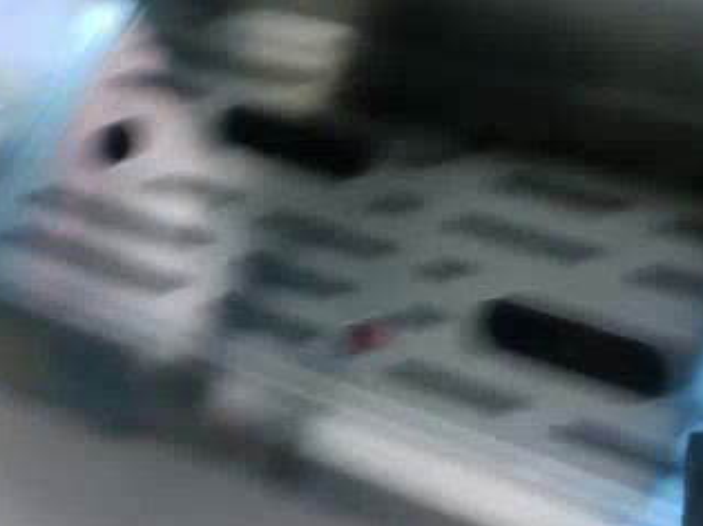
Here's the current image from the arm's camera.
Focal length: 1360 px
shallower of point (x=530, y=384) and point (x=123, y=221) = Point (x=530, y=384).
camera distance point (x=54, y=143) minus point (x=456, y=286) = 63 mm.
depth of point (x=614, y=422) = 346 mm.
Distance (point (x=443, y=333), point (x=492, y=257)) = 27 mm.
